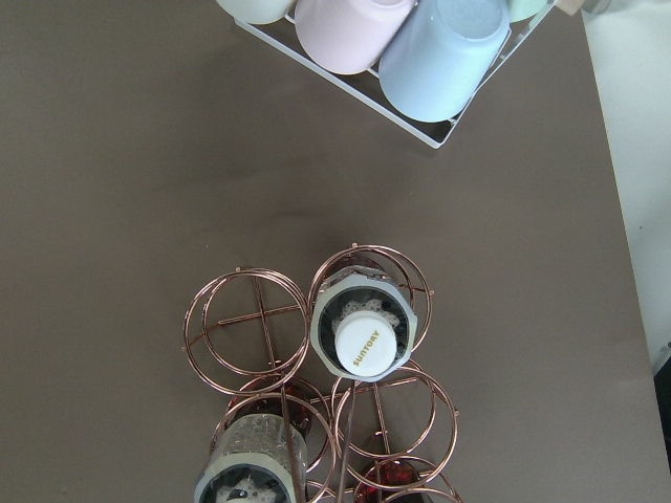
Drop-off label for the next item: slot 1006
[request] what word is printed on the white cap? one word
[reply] Suntory
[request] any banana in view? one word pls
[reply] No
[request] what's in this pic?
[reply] A copper-coloured wire rack holding bottles in some of its rings, on a brownish surface with pastel cups in a white wire holder near the top.
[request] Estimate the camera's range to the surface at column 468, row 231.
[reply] 0.467m
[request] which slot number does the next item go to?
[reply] The next item goes to slot 1006.
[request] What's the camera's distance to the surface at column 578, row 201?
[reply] 0.473m
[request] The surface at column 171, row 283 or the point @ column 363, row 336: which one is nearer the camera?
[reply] The point @ column 363, row 336
